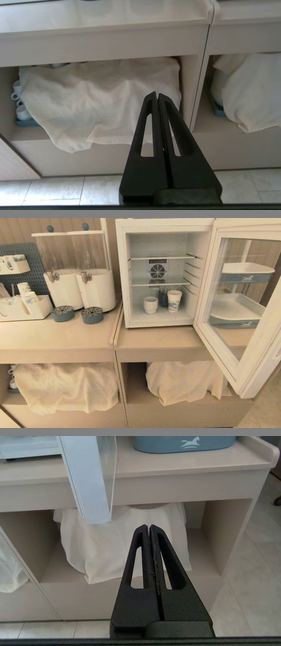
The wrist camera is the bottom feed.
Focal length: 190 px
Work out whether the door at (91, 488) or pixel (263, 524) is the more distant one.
pixel (263, 524)

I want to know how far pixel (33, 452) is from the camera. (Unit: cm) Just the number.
57.5

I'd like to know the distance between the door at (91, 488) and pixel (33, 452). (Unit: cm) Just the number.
45.7

